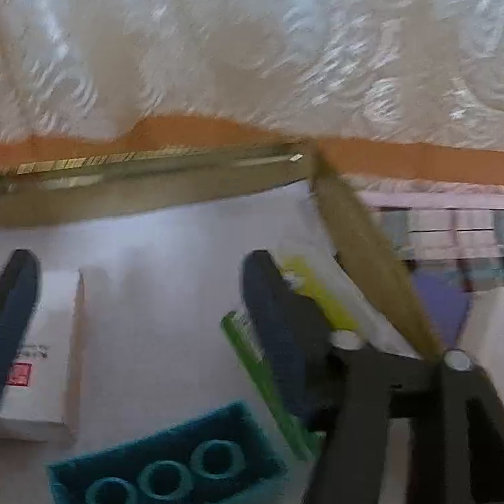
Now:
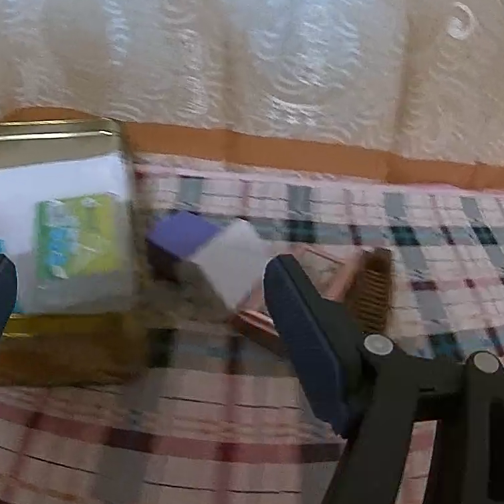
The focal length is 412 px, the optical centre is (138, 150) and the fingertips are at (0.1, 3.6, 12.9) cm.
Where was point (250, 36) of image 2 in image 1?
[460, 26]
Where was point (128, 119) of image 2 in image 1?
[304, 132]
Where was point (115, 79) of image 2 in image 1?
[291, 80]
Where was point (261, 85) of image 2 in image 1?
[466, 87]
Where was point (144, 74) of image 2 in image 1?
[332, 73]
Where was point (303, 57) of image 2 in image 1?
out of view
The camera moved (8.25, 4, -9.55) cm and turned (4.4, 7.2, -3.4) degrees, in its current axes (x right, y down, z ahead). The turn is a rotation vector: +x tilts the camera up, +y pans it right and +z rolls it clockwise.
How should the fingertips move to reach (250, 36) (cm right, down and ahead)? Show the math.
In image 1: (460, 26)
Lens distortion: too large to triangulate
Estimated depth ~ 30.0 cm
Right of the camera ~ 8.7 cm
Down from the camera ~ -8.8 cm
Offset = (right, down, depth) - fingertips = (8.7, -8.8, 30.0) - (0.1, 3.6, 12.9) = (8.6, -12.4, 17.1) cm
Between the fingers? no
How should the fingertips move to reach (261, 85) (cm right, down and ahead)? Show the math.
In image 1: (466, 87)
Lens distortion: too large to triangulate
Estimated depth ~ 31.7 cm
Right of the camera ~ 9.9 cm
Down from the camera ~ -5.2 cm
Offset = (right, down, depth) - fingertips = (9.9, -5.2, 31.7) - (0.1, 3.6, 12.9) = (9.8, -8.8, 18.8) cm
Between the fingers? no
